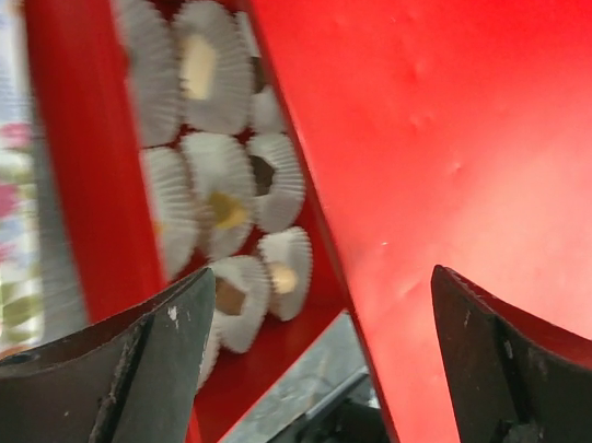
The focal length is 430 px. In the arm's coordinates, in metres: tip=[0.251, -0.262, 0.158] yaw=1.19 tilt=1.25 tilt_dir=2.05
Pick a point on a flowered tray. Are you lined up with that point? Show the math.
Flowered tray: at (6, 270)
Where the gripper would land if it went straight down: (113, 259)
Gap right in the picture ≈ -0.029 m
Gap up in the picture ≈ -0.004 m
Picture right, in the arm's axes = (cos(yaw), sin(yaw)) = (cos(1.19), sin(1.19)) = (0.372, 0.928)
Picture up, in the arm's axes = (-sin(yaw), cos(yaw)) = (-0.928, 0.372)
Move = gap right × picture right + gap up × picture up = -0.029 × (0.372, 0.928) + (-0.004) × (-0.928, 0.372) = (-0.007, -0.028) m
Target = tip + move = (0.251, -0.262) + (-0.007, -0.028) = (0.244, -0.290) m
Length of the move = √((-0.007)² + (-0.028)²) = 0.029 m
Lined up (within 0.02 m)? 0.029 ≥ 0.02, so no
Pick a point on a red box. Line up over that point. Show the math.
Red box: at (83, 95)
Where the gripper would land if it went straight down: (113, 259)
Gap right in the picture ≈ -0.011 m
Gap up in the picture ≈ 0.073 m
Picture right, in the arm's axes = (cos(yaw), sin(yaw)) = (cos(1.19), sin(1.19)) = (0.372, 0.928)
Picture up, in the arm's axes = (-sin(yaw), cos(yaw)) = (-0.928, 0.372)
Move = gap right × picture right + gap up × picture up = -0.011 × (0.372, 0.928) + 0.073 × (-0.928, 0.372) = (-0.072, 0.017) m
Target = tip + move = (0.251, -0.262) + (-0.072, 0.017) = (0.179, -0.245) m
Length of the move = √((-0.072)² + 0.017²) = 0.074 m
Lined up before the move (within 0.02 m)? 0.074 ≥ 0.02, so no
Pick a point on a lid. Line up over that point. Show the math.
Lid: at (472, 103)
Where the gripper would land if it went straight down: (113, 259)
Gap right in the picture ≈ 0.053 m
Gap up in the picture ≈ 0.065 m
Picture right, in the arm's axes = (cos(yaw), sin(yaw)) = (cos(1.19), sin(1.19)) = (0.372, 0.928)
Picture up, in the arm's axes = (-sin(yaw), cos(yaw)) = (-0.928, 0.372)
Move = gap right × picture right + gap up × picture up = 0.053 × (0.372, 0.928) + 0.065 × (-0.928, 0.372) = (-0.041, 0.073) m
Target = tip + move = (0.251, -0.262) + (-0.041, 0.073) = (0.210, -0.189) m
Length of the move = √((-0.041)² + 0.073²) = 0.084 m
Lined up before the move (within 0.02 m)? 0.084 ≥ 0.02, so no
